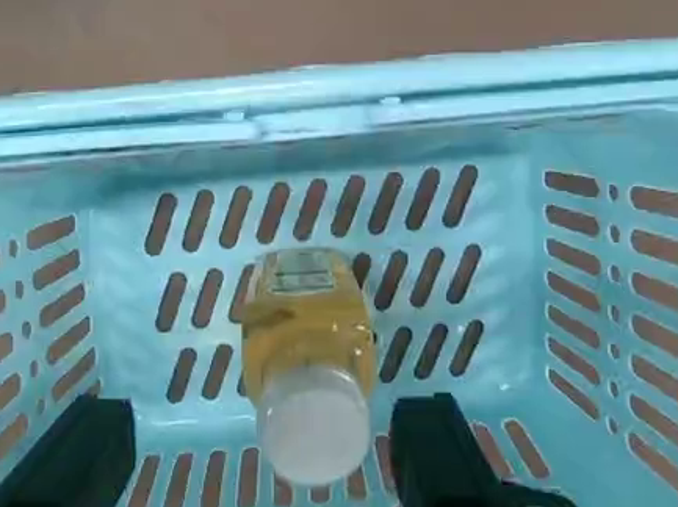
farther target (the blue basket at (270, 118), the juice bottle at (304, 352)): the juice bottle
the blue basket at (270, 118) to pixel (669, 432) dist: 21.5 cm
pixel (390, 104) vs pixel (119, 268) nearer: pixel (390, 104)
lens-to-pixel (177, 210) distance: 34.5 cm
